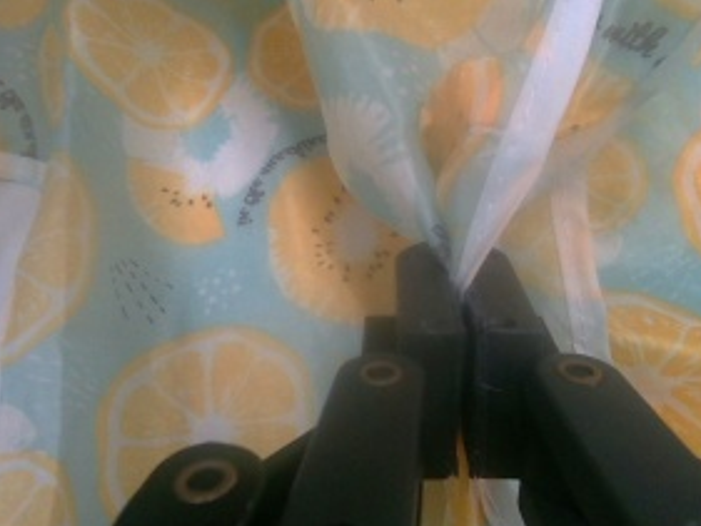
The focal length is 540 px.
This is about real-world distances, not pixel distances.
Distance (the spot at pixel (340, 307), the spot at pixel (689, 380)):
7.3 cm.
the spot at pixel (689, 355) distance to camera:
10.5 cm.
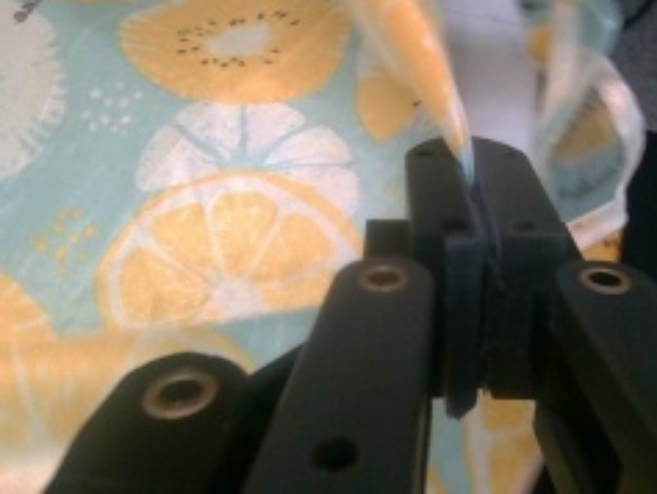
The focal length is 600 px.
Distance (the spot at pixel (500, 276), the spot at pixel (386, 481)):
4.5 cm.
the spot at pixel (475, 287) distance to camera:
8.8 cm.
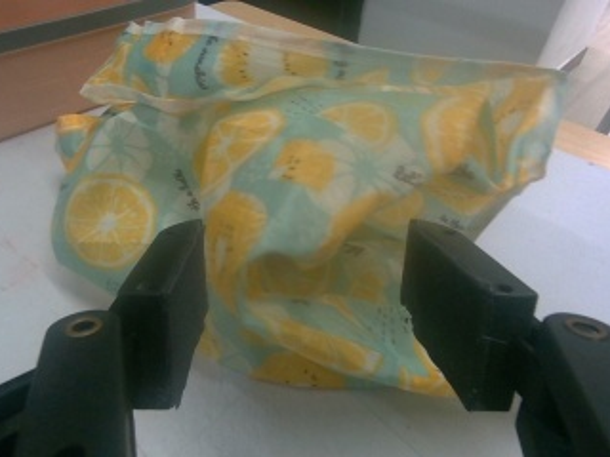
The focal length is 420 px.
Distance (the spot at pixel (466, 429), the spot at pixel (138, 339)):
17.9 cm.
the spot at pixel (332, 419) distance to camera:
19.4 cm.
